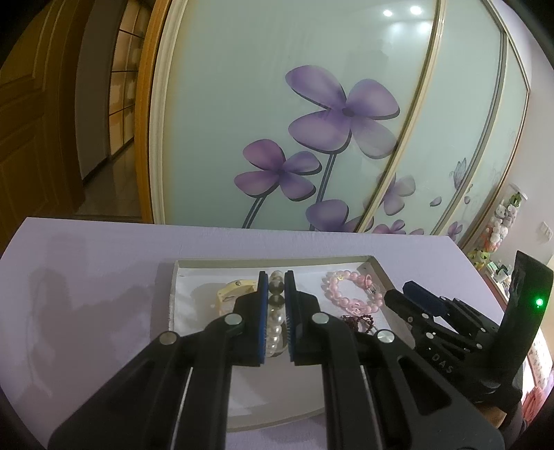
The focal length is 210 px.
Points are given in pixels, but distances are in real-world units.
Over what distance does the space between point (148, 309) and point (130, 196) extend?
187.9 centimetres

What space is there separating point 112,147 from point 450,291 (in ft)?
9.76

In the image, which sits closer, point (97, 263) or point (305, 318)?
point (305, 318)

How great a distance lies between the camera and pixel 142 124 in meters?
0.43

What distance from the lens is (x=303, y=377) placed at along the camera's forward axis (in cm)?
17.8

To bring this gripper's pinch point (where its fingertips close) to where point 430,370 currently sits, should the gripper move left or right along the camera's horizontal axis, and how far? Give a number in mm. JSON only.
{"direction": "right", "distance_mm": 51}

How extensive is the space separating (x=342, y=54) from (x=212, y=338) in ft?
2.23

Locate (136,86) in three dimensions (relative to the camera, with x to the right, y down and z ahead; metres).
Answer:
(-1.988, -1.986, 2.026)

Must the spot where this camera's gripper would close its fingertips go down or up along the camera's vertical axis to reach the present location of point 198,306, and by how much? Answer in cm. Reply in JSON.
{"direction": "down", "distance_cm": 5.6}

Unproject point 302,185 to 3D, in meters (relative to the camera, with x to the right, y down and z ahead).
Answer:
(0.089, -0.138, 0.710)

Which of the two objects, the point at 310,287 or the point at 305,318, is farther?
the point at 310,287

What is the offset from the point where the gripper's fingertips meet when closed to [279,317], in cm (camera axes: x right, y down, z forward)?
(0.2, 1.9, -1.4)

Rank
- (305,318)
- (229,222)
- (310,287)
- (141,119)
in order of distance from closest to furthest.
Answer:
(305,318)
(310,287)
(141,119)
(229,222)

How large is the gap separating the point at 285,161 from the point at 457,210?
52.33 inches

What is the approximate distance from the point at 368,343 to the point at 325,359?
0.02 m

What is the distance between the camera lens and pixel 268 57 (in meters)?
0.42

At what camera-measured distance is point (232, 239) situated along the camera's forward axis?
31.8cm

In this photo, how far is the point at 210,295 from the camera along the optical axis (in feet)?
0.76

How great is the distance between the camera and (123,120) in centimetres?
197.7

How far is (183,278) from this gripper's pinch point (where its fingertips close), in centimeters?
15.4

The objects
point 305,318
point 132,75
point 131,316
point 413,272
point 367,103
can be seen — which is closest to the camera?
point 305,318

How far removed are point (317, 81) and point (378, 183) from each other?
1.561 feet

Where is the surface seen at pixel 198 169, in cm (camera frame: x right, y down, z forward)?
(-23.2, -16.7, 58.9)

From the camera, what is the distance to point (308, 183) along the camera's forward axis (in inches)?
27.98

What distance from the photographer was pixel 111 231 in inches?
10.12

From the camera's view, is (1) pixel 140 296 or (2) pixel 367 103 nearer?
(1) pixel 140 296

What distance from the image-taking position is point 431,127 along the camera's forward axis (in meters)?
0.66
